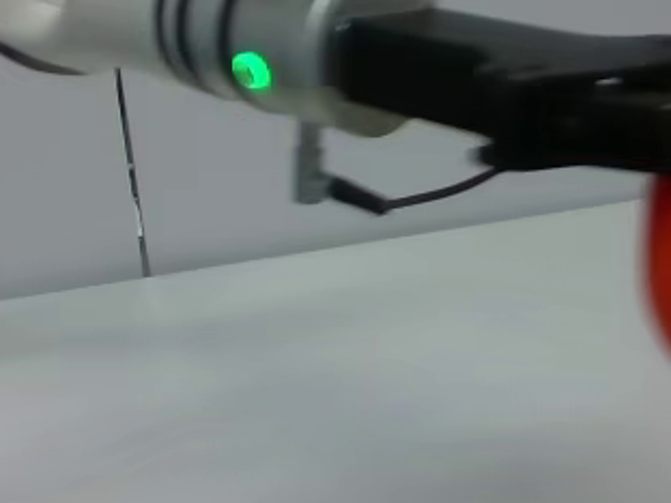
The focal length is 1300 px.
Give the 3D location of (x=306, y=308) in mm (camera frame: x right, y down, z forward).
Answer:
(-17, 34, 783)

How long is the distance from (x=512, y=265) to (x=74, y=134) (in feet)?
0.953

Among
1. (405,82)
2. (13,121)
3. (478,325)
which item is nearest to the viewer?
(405,82)

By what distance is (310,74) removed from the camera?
1.357 feet

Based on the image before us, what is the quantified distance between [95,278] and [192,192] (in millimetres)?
85

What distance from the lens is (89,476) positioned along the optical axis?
60.7 centimetres

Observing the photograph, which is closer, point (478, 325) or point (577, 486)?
point (577, 486)

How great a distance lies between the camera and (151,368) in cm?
71.8

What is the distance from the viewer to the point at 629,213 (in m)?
0.910

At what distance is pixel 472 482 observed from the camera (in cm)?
57.3

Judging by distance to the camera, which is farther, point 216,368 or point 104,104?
point 104,104

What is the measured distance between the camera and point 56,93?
81.3 cm

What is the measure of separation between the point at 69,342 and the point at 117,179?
12.6cm

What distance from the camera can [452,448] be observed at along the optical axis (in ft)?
1.982

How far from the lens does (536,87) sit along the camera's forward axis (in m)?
0.352

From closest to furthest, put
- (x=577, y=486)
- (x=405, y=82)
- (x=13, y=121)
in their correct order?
(x=405, y=82) → (x=577, y=486) → (x=13, y=121)

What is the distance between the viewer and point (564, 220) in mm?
906

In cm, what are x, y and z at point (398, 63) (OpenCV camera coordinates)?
(1.9, -5.7, 39.1)

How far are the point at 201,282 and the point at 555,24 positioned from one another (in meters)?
0.298

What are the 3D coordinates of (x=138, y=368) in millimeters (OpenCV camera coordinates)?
(-108, 64, 719)

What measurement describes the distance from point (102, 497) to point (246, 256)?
0.317 meters

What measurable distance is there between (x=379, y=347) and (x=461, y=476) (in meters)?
0.153

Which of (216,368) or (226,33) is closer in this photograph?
(226,33)
